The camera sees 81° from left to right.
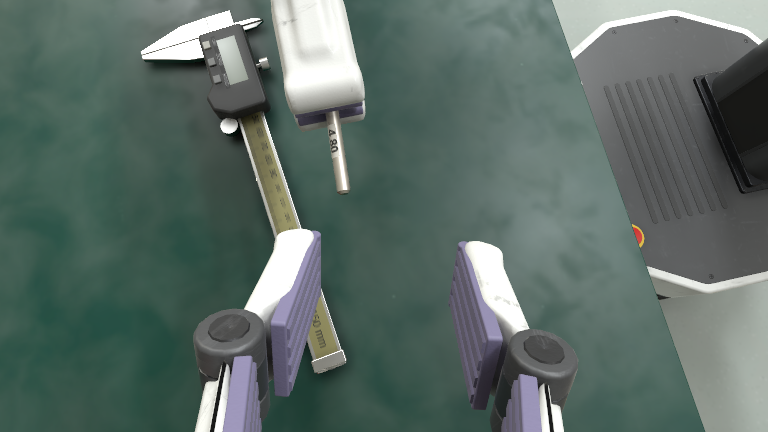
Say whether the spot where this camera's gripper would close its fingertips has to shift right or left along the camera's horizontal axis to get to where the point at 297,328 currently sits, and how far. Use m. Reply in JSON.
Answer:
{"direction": "left", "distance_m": 0.022}

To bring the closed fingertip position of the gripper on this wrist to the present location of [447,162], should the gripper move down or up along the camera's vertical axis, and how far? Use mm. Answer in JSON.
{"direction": "up", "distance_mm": 57}

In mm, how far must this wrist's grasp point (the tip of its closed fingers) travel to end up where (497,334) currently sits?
40

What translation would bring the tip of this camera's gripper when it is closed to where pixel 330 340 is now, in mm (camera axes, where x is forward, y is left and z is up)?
(123, 31, -48)

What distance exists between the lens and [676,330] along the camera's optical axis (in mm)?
1007

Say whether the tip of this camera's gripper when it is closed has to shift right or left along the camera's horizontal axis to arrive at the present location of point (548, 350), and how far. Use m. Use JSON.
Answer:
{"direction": "right", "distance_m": 0.035}

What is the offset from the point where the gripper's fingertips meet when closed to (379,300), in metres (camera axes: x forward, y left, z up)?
(0.135, 0.003, -0.027)

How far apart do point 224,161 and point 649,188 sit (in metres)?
0.788

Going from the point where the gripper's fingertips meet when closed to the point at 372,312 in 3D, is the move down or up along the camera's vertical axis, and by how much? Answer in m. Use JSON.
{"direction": "down", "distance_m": 0.034}

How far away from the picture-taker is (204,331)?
97 millimetres

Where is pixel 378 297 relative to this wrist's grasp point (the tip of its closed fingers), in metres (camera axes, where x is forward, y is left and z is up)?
(0.135, 0.004, -0.025)

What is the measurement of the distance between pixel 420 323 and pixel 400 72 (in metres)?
0.166

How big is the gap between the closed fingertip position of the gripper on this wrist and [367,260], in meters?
0.141

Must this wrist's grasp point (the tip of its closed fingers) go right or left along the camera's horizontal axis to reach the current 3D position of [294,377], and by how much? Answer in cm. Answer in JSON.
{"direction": "left", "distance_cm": 2.3}

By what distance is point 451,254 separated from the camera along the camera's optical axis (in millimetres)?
276

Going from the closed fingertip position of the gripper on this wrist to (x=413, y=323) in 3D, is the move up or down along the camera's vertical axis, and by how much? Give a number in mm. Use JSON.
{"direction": "down", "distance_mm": 40}

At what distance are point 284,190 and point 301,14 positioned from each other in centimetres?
14.4

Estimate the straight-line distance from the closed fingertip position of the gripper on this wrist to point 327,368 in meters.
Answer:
0.137

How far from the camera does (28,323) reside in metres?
0.264

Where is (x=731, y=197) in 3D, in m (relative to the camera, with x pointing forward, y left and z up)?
(0.816, -0.627, 0.033)
